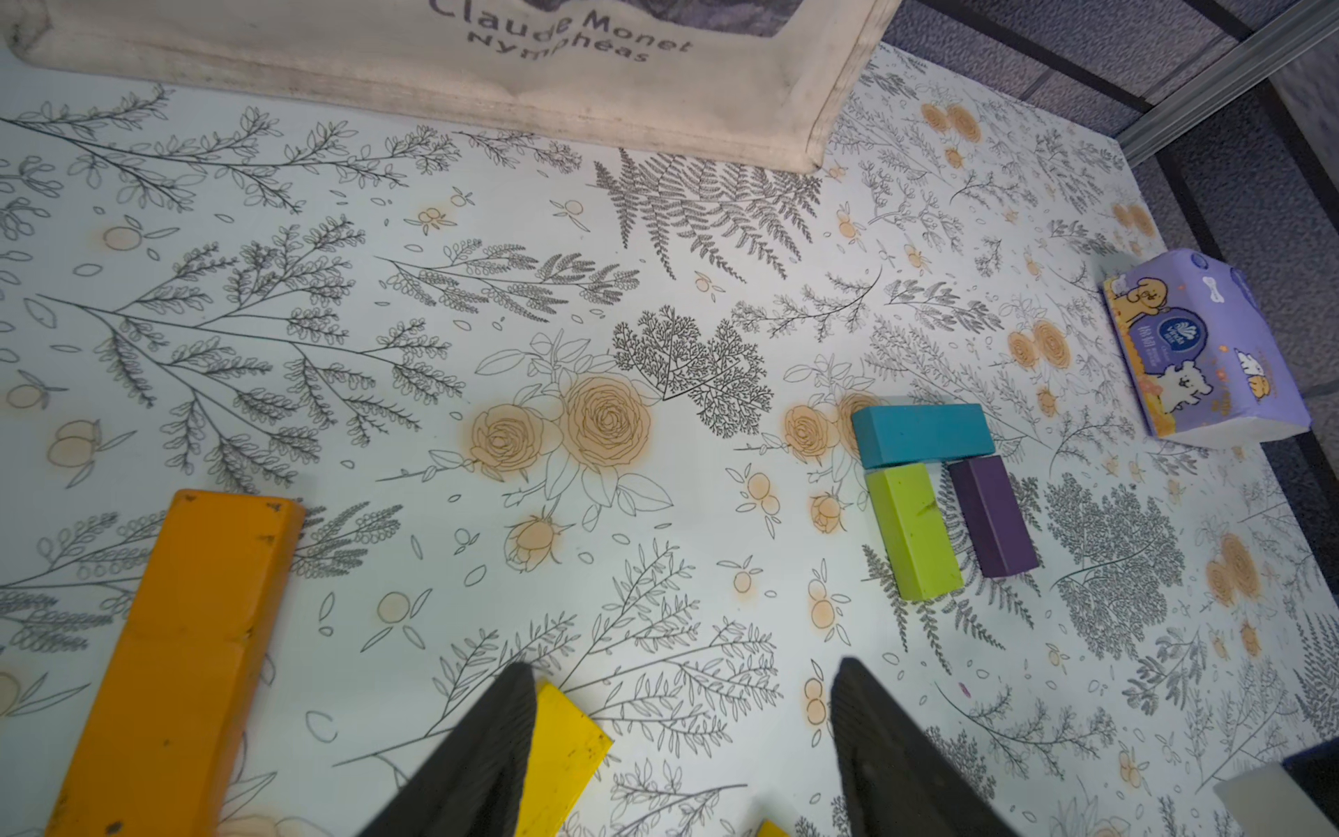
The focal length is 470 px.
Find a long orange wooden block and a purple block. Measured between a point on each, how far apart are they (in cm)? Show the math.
Long orange wooden block: pixel (146, 780), depth ≈ 11.7 cm
Purple block: pixel (1006, 556), depth ≈ 25.0 cm
Offset across the image ≈ 30.8 cm
Depth offset = 25.0 - 11.7 = 13.3 cm
Total distance = √(offset across the image² + depth offset²) = √(30.8² + 13.3²) = 33.5 cm
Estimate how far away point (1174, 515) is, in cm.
35.1
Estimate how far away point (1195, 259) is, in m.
0.36
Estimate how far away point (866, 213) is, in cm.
32.1
